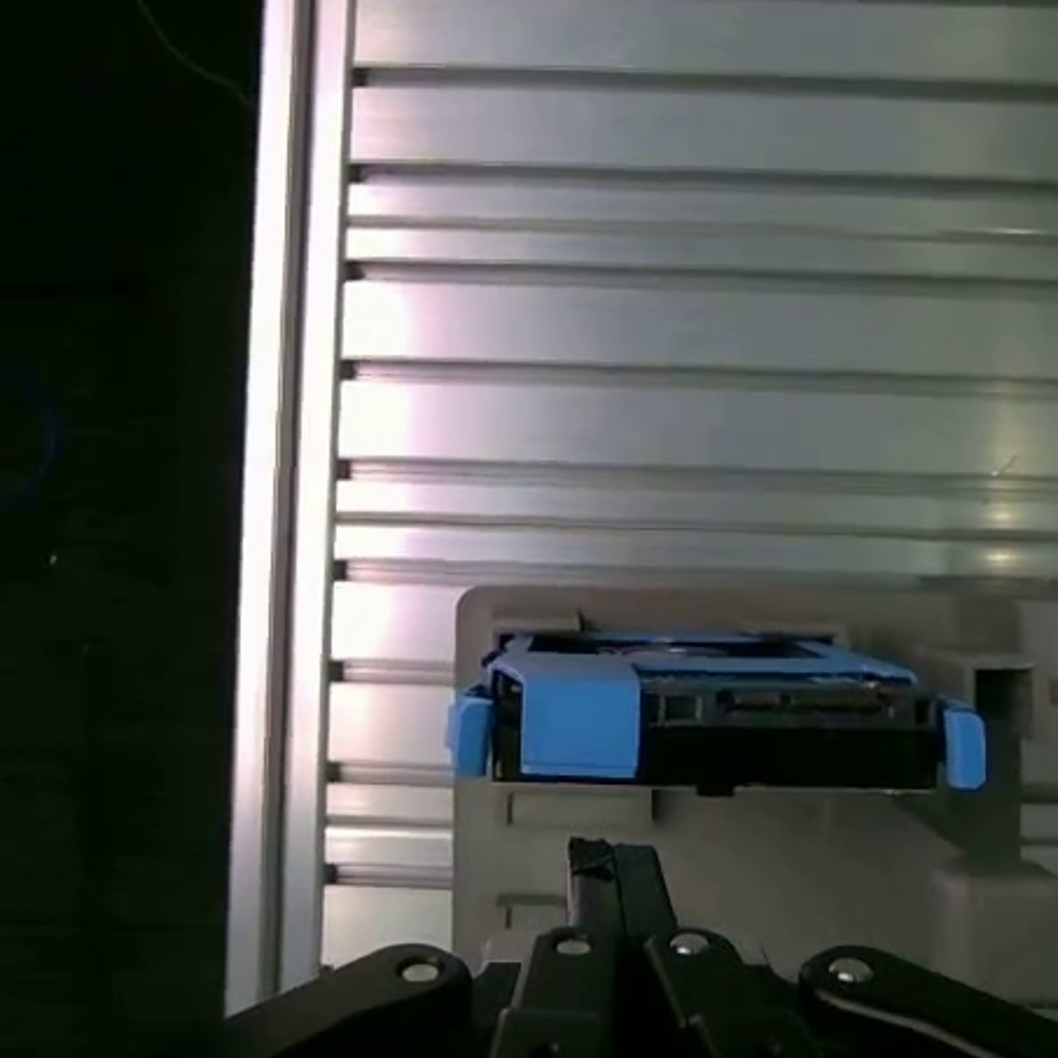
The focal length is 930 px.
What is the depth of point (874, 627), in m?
0.36
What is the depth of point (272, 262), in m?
0.37
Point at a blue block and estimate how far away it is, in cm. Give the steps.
Location: (965, 760)
Endpoints: (962, 703), (967, 789)
Size in the image = sqrt((967 - 962)^2 + (789 - 703)^2) = 86 px
True size: about 1.8 cm
Distance = focal length * true size / size in the image = 930 * 1.8 / 86 = 19.5 cm
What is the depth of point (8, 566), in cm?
116.8
